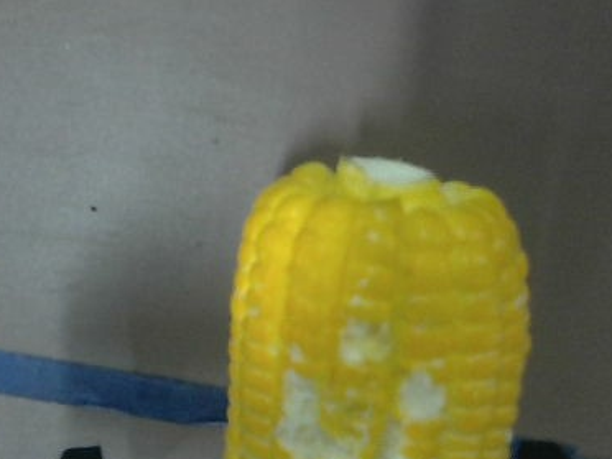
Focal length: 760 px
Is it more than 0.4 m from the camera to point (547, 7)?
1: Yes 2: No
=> 2: No
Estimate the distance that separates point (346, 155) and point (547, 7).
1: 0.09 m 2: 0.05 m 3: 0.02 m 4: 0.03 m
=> 2: 0.05 m
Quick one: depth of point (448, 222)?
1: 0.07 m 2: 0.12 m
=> 2: 0.12 m
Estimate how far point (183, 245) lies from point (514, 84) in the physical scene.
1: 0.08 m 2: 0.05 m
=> 1: 0.08 m
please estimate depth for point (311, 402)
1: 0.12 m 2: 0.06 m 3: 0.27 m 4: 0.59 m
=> 1: 0.12 m
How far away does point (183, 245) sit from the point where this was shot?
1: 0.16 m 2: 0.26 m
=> 1: 0.16 m
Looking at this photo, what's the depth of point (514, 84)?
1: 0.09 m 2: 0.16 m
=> 2: 0.16 m
